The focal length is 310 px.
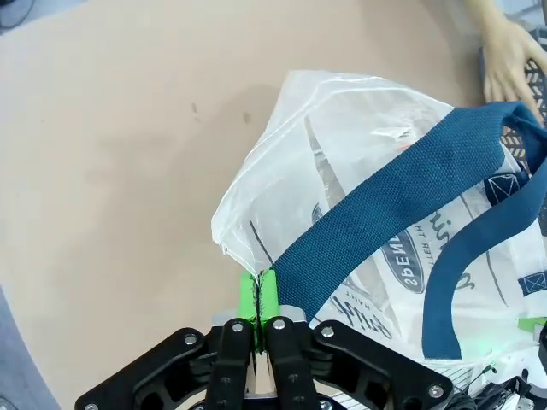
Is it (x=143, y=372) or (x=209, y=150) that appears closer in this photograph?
(x=143, y=372)

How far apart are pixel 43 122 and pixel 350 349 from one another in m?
0.387

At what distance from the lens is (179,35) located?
305 millimetres

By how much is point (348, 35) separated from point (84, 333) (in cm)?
51.2

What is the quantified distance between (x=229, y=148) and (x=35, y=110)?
0.250m

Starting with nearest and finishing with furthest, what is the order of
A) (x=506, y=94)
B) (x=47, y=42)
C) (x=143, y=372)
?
(x=143, y=372) < (x=47, y=42) < (x=506, y=94)

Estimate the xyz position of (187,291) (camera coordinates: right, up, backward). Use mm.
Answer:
(-101, -97, -348)

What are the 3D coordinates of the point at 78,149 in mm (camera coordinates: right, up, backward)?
(-223, 69, -302)

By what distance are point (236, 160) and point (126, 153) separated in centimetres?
12.5

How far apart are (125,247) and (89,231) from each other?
0.159ft

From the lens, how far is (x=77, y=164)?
0.997ft

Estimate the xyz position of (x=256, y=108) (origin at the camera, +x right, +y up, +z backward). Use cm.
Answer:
(-1.8, 11.3, -33.4)

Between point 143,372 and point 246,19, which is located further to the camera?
point 246,19

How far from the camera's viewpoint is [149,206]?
0.327 m

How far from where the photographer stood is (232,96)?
327mm

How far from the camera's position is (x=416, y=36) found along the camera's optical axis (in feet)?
1.167

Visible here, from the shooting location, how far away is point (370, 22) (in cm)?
34.2

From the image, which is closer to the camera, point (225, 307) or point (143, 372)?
point (143, 372)

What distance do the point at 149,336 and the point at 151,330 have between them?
0.011 meters

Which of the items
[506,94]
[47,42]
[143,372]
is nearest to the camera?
[143,372]

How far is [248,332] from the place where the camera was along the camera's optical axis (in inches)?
4.04

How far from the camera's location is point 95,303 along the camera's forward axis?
329 mm

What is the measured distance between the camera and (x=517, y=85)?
28.7 centimetres
